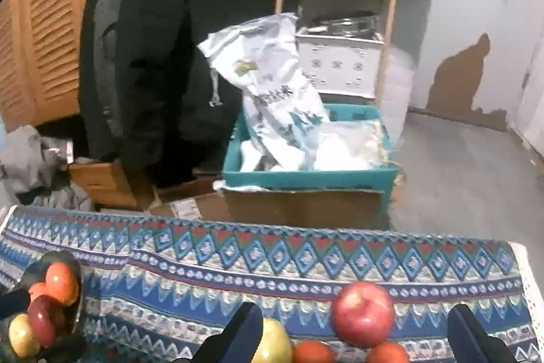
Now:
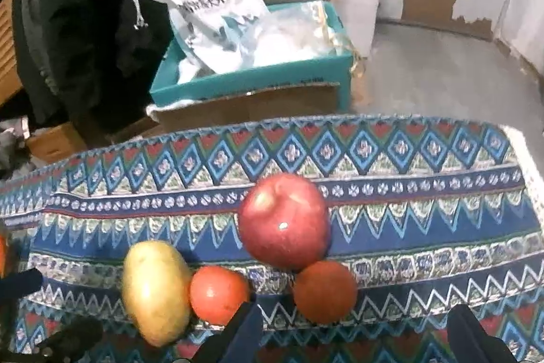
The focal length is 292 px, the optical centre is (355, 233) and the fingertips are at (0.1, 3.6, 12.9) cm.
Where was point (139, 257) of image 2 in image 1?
[266, 332]
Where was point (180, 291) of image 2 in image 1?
[288, 357]
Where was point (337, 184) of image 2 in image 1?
[393, 287]
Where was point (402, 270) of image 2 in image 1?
[435, 349]
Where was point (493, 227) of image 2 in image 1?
[498, 320]
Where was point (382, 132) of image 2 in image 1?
[426, 250]
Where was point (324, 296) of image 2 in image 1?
out of view
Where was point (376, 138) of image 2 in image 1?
[421, 254]
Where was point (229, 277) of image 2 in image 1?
[322, 349]
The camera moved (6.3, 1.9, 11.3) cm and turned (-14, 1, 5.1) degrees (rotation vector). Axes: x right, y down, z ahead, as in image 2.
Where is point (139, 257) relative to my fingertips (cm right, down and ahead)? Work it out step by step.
Match in image 1: (266, 332)
Lens distortion: too large to triangulate
Depth by eye ≈ 17.0 cm
Right of the camera ≈ -15.7 cm
Down from the camera ≈ 1.8 cm
From the fingertips = (right, down, depth) - fingertips = (-15.7, 1.8, 17.0) - (0.1, 3.6, 12.9) = (-15.8, -1.8, 4.1) cm
If I closed now, would that point be between the fingertips? no
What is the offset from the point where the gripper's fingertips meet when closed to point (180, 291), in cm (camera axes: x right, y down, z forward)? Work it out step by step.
Match in image 1: (288, 357)
Lens distortion: too large to triangulate
Depth by eye ≈ 18.0 cm
Right of the camera ≈ -12.6 cm
Down from the camera ≈ 4.2 cm
From the fingertips = (right, down, depth) - fingertips = (-12.6, 4.2, 18.0) - (0.1, 3.6, 12.9) = (-12.7, 0.6, 5.1) cm
If I closed now, would that point be between the fingertips? no
